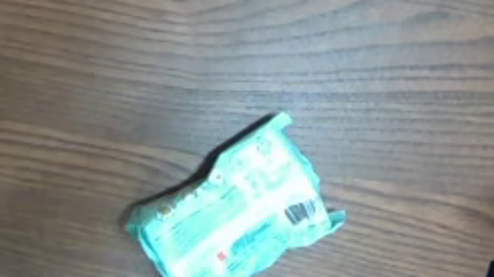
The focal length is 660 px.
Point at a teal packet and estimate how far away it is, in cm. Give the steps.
Location: (213, 231)
Opposite edges: (155, 266), (312, 168)
Apparent size = √((312 - 155)² + (266 - 168)²) = 185 px
Real size ≈ 11.0 cm
Distance from the camera = focal length · real size / apparent size = 660 · 11.0 / 185 = 39.2 cm
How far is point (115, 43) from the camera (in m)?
0.421
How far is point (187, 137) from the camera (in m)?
0.417
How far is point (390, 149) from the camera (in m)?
0.422
